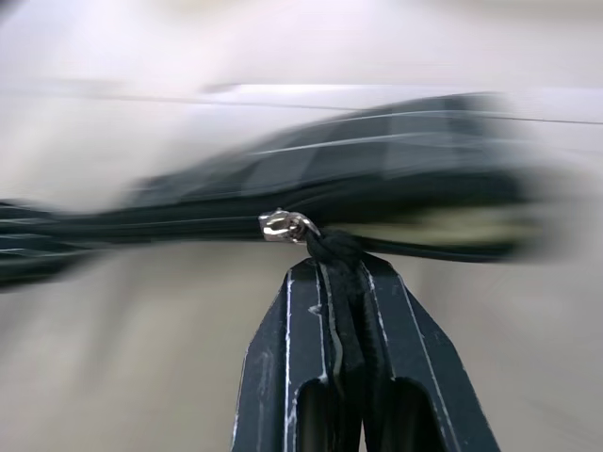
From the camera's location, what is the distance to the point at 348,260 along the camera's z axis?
8.0 centimetres

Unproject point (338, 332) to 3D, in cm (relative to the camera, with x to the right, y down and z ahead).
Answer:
(0.8, 1.9, 6.6)

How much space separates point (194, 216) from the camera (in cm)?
10.3

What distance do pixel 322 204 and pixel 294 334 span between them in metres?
0.036

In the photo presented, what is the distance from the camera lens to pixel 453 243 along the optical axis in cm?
8.5

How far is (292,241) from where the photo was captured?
0.282 feet

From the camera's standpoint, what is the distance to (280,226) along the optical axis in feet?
0.282

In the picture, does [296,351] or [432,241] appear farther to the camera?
[432,241]

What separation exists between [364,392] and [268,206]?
0.050 meters

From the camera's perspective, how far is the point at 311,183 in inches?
3.53

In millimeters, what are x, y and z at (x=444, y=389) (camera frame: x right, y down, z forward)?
(23, 25, 57)

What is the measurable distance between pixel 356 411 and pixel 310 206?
4.6 cm

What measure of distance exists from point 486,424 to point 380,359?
0.68 inches

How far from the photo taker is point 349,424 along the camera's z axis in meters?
0.062

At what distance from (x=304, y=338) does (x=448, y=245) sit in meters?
0.044

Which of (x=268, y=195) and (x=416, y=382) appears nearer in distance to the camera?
(x=416, y=382)

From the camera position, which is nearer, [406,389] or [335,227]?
[406,389]

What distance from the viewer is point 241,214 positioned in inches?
3.81

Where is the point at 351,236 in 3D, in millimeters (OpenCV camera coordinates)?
(12, 2, 83)

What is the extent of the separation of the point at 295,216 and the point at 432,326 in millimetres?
37

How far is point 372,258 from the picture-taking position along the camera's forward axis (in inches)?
3.18
